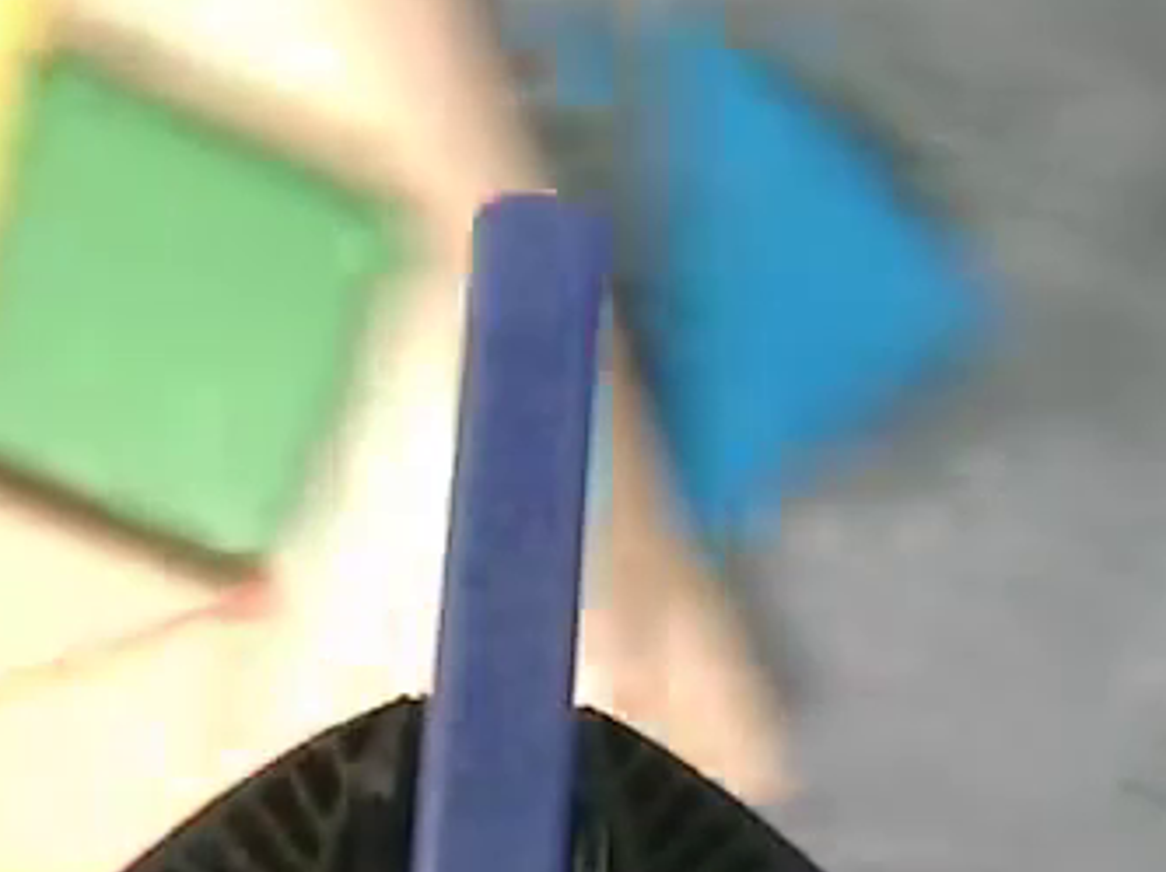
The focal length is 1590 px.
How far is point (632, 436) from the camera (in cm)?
14.7
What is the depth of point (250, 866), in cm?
10.3
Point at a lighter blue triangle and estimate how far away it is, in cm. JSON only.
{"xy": [782, 288], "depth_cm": 14.2}
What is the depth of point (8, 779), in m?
0.164
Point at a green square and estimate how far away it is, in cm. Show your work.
Location: (152, 302)
Edges: (74, 499), (233, 133)
Size in pixels = sqrt((233 - 74)^2 + (499 - 133)^2) = 399 px
Actual size ≈ 3.8 cm
Distance from the camera = focal length * actual size / size in pixels = 1590 * 3.8 / 399 = 15.1 cm
